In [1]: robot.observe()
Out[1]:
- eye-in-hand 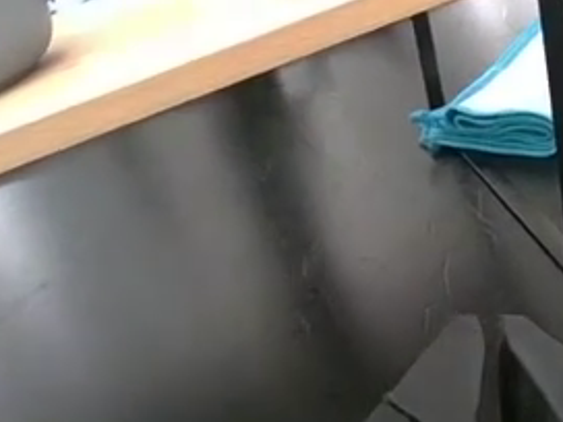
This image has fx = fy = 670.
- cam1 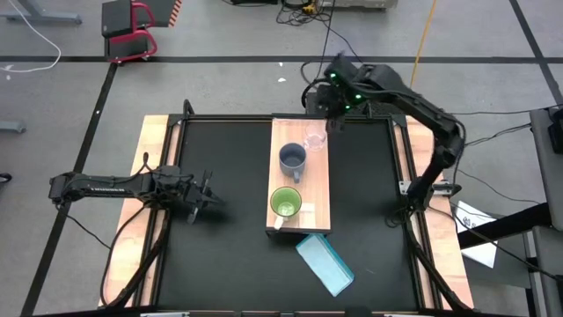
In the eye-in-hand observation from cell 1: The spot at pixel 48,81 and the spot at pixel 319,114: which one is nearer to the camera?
The spot at pixel 48,81.

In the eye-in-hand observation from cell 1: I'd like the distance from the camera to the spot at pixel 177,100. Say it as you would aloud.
Nine inches.

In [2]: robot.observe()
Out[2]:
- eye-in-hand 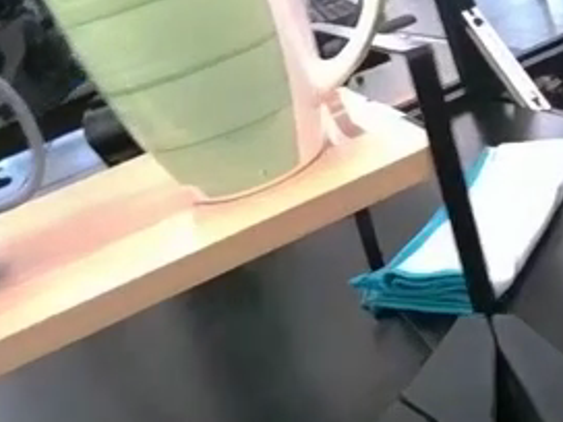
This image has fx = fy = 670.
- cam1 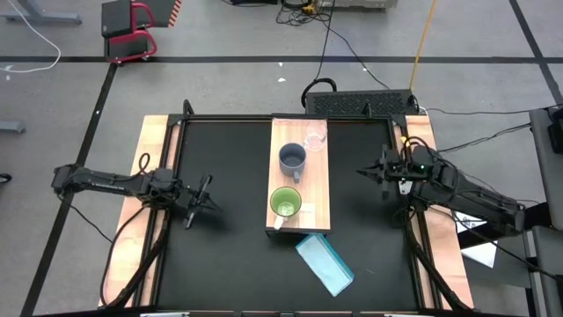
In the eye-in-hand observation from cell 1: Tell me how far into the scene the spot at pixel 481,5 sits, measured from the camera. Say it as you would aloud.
Twenty-four inches.

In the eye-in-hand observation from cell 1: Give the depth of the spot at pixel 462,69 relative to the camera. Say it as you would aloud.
Twenty inches.

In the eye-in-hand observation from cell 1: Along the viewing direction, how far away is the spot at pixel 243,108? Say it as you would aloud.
Twenty-four inches.

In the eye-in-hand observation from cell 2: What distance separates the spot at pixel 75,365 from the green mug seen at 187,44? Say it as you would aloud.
Fifteen inches.

